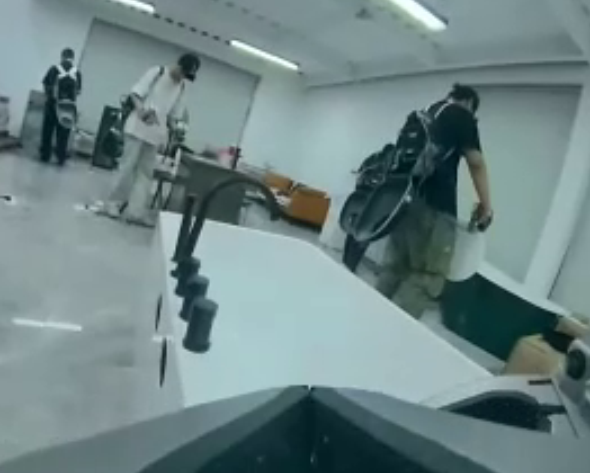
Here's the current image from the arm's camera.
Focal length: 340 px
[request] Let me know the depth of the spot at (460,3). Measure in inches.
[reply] 106.3 in.
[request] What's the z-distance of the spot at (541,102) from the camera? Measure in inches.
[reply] 118.2 in.
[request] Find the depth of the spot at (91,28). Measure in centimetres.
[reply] 448.8 cm.
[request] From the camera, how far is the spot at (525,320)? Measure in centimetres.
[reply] 232.8 cm.
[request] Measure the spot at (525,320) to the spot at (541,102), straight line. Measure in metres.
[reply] 2.379 m.
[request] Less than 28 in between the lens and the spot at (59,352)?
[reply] No.
